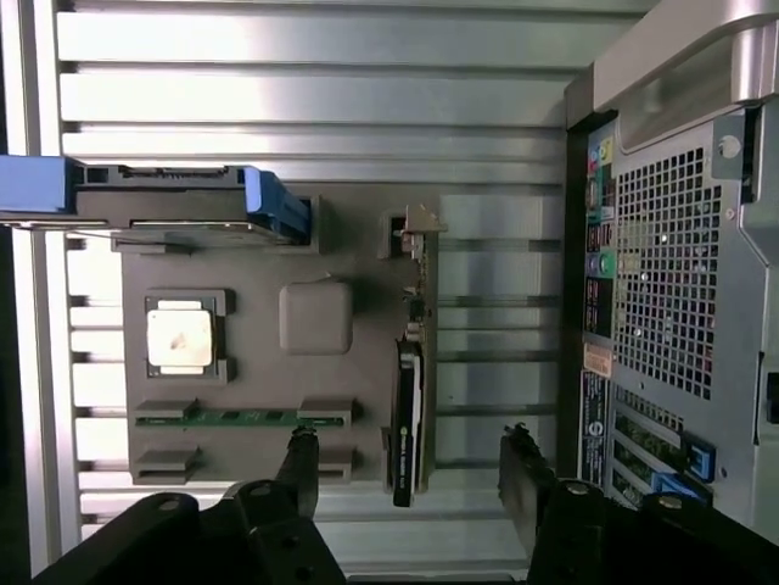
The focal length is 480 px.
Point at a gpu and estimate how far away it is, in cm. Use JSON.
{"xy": [409, 408], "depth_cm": 26.4}
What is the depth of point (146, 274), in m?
0.326
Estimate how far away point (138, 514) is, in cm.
9.4
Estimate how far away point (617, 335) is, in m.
0.283
